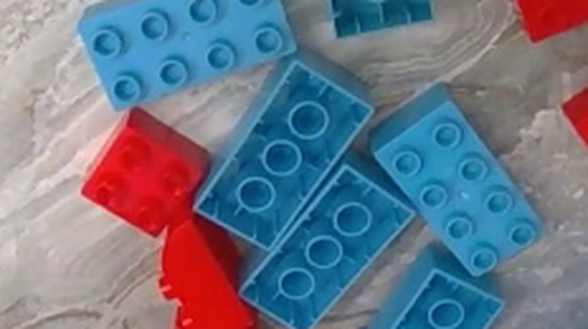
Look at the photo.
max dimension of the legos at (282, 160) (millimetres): 67
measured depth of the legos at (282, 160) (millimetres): 339
